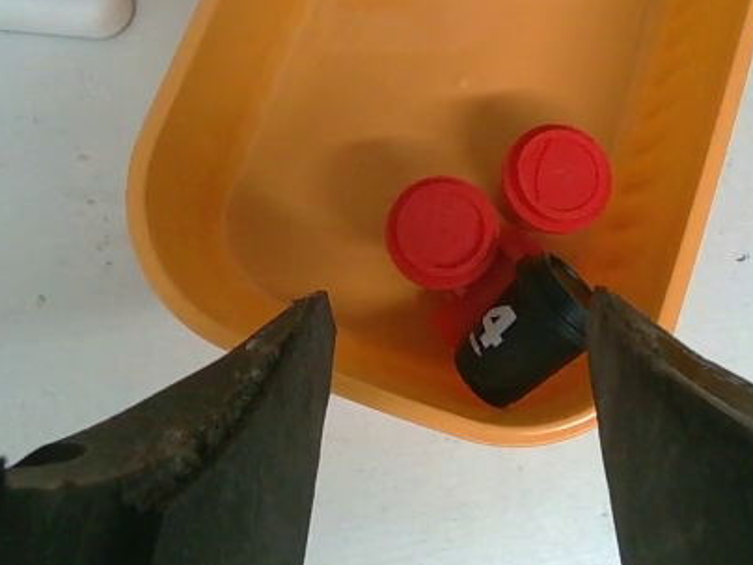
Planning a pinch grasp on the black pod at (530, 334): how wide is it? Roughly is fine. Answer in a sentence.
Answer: The estimated width of the black pod at (530, 334) is 0.03 metres.
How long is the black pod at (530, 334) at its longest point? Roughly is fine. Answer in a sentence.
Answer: The object referred to as the black pod at (530, 334) is roughly 0.05 metres long.
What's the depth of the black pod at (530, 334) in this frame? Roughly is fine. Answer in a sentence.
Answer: The black pod at (530, 334) has a depth from the camera of 0.21 metres.
